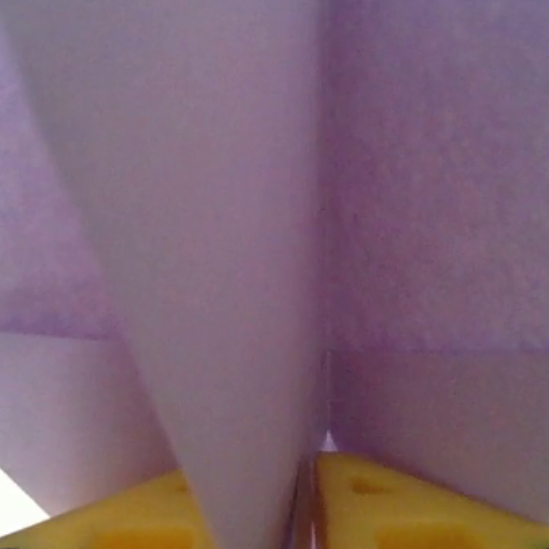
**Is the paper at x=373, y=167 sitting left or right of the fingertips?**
right

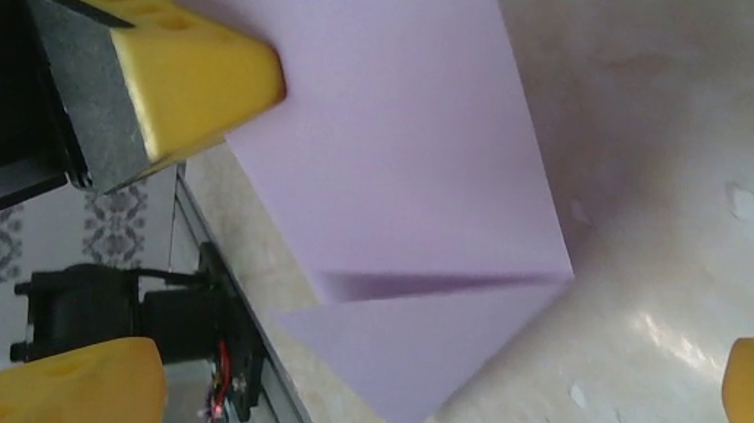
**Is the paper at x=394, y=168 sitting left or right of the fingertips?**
left

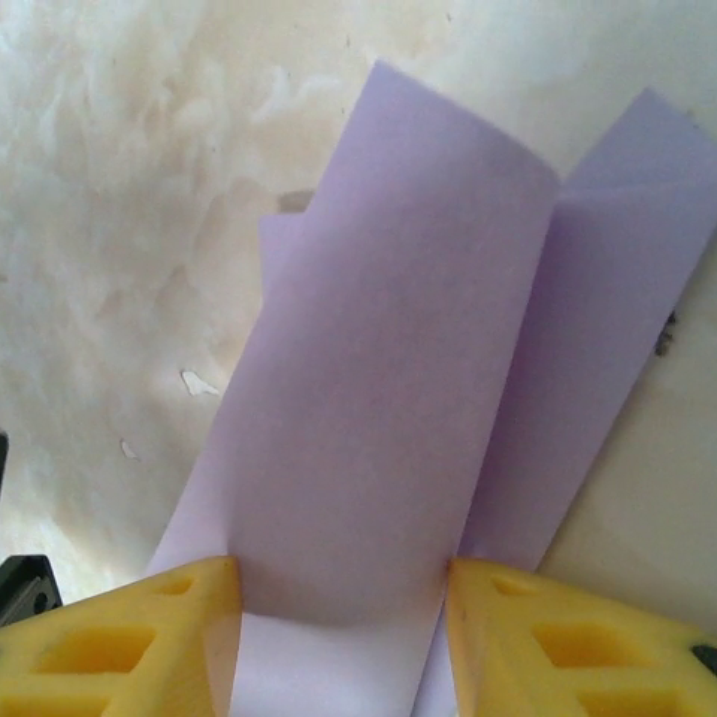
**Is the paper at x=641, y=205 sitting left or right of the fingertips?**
right

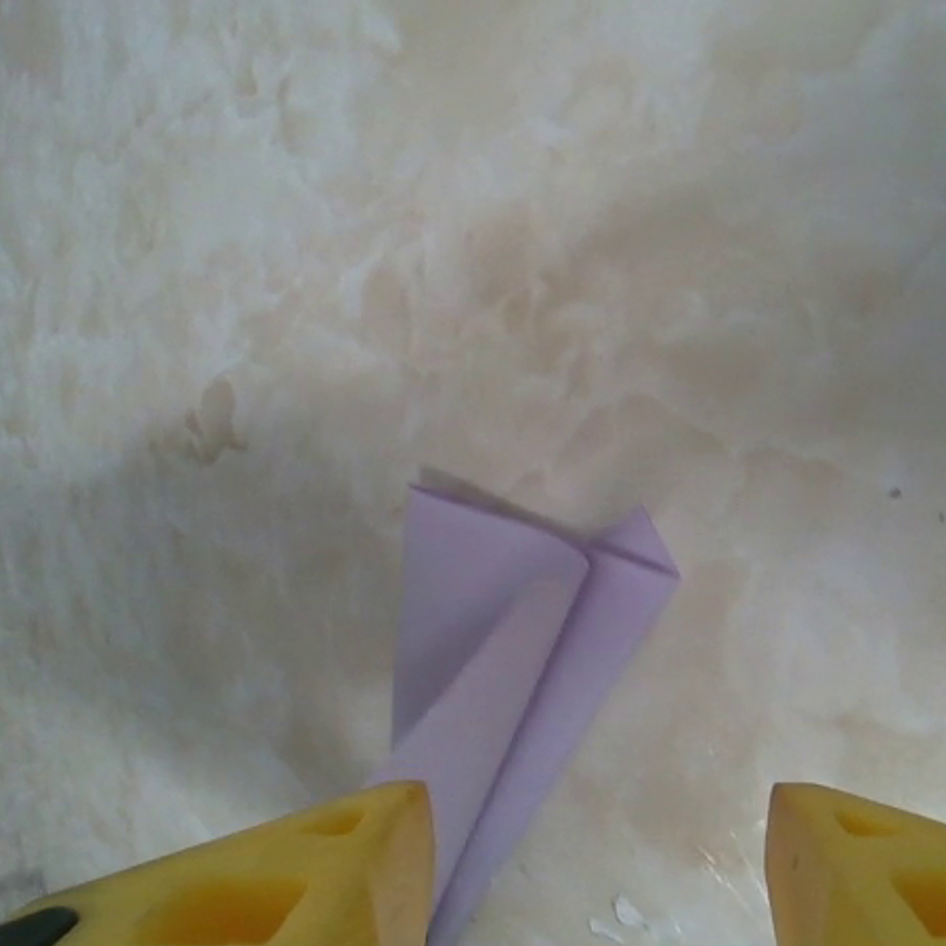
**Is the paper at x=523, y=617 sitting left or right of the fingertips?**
left

